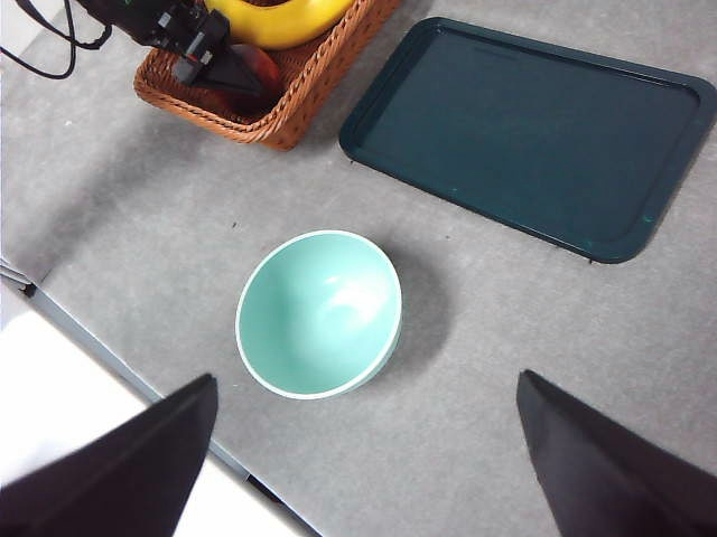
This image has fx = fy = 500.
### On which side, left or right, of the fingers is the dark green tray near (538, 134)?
Right

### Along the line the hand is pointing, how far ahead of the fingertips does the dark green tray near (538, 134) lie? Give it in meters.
~0.308 meters

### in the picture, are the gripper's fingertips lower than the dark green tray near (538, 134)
Yes

